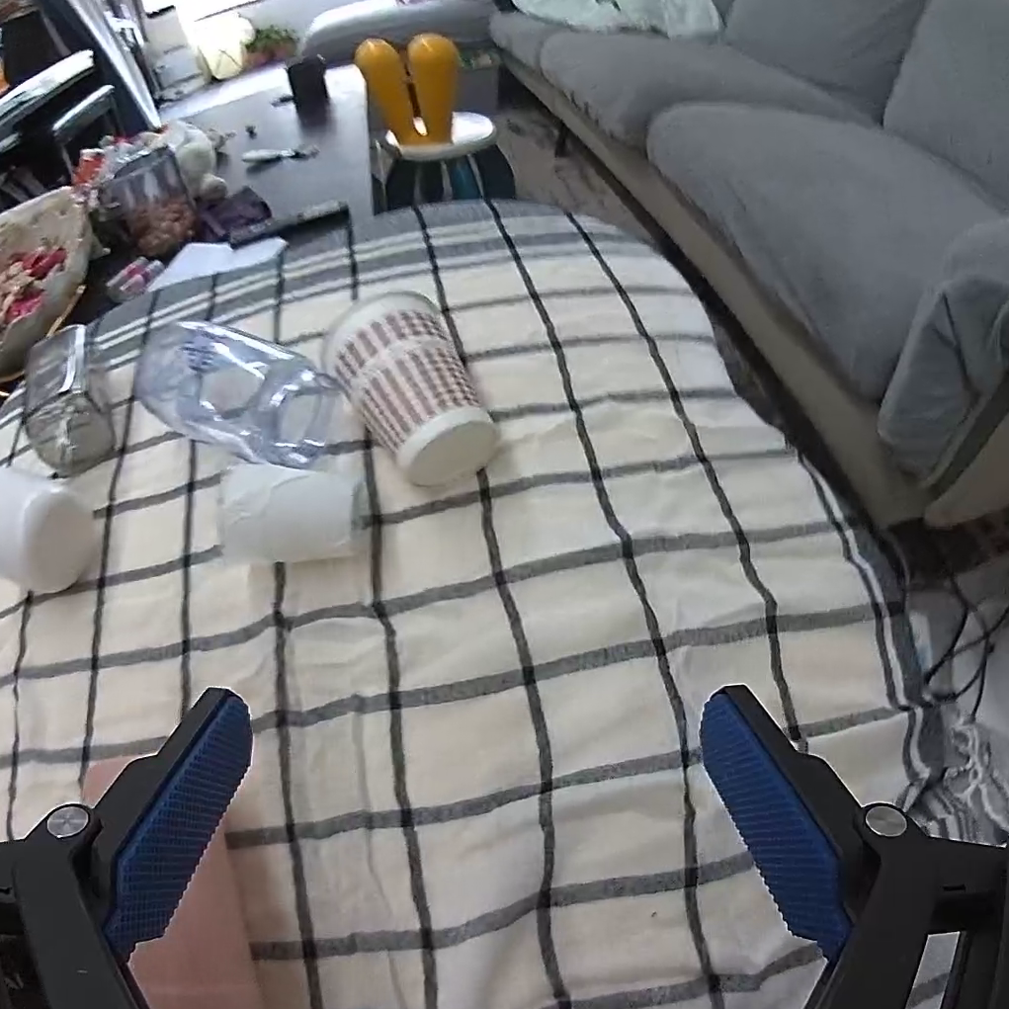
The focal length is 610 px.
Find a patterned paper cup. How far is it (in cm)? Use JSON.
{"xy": [413, 382], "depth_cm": 28.9}
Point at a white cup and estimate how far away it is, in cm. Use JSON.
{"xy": [28, 531], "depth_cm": 27.0}
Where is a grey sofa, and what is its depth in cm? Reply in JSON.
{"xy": [863, 116], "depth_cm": 93.2}
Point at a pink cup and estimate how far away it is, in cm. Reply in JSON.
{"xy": [191, 936], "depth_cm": 18.5}
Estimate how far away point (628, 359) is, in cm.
36.2
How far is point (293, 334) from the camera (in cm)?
41.1
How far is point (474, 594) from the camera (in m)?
0.287
